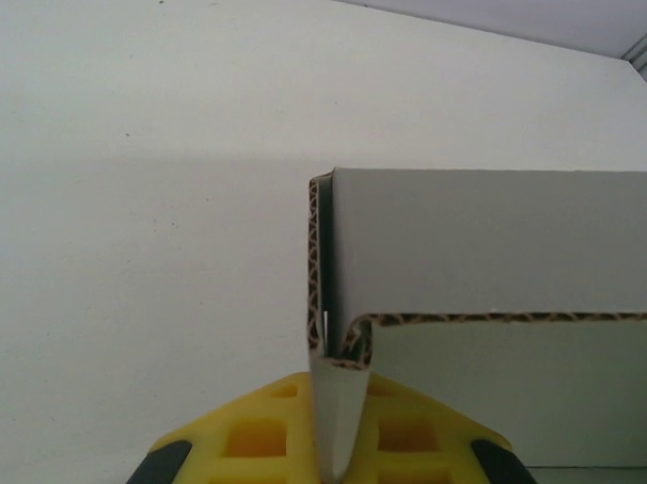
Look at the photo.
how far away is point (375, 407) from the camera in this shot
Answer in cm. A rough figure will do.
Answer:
About 7 cm from the camera.
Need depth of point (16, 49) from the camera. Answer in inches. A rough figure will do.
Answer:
The camera is 10 in from point (16, 49).
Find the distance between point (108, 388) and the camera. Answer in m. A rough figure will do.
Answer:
About 0.18 m.
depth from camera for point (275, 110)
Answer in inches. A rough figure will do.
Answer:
Looks like 12 in.
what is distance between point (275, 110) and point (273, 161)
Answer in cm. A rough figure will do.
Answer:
Roughly 5 cm.
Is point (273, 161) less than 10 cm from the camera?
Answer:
Nope.
